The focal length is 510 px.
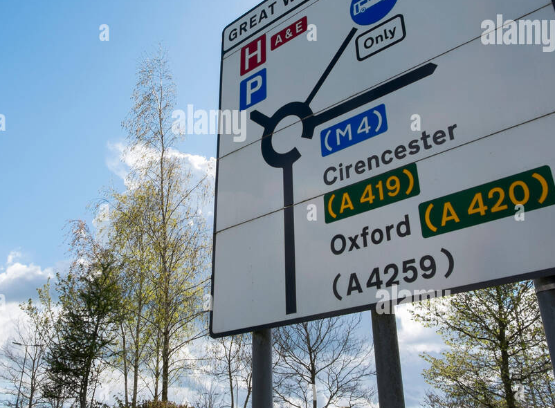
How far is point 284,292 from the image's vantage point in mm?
4098

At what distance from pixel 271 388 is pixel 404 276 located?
164cm

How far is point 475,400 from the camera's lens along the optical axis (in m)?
17.0

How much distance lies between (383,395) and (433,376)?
16.1 m

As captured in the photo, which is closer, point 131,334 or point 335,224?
point 335,224

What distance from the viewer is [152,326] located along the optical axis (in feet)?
56.1

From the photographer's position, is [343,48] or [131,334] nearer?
[343,48]

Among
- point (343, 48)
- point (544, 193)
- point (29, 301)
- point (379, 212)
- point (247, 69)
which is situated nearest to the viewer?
point (544, 193)

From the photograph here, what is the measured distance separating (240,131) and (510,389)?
14.4 meters

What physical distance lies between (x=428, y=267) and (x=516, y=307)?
14.5 metres

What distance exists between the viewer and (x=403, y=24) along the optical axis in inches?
161

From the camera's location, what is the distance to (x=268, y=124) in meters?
4.83

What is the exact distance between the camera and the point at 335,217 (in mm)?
3960

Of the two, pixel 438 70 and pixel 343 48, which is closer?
pixel 438 70

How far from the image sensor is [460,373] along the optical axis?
1732 centimetres

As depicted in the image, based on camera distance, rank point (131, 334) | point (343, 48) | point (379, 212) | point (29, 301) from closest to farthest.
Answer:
point (379, 212)
point (343, 48)
point (131, 334)
point (29, 301)

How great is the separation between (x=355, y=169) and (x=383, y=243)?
64 cm

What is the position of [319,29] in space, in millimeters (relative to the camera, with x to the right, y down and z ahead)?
(393, -1657, 4754)

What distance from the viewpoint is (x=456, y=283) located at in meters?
3.22

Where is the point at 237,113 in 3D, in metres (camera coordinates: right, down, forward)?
(-0.42, -0.95, 5.22)

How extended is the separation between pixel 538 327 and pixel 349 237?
46.8 feet

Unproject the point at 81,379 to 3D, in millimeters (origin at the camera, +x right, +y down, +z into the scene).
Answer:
(-8013, 7170, 20474)

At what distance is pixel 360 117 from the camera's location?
4086 mm
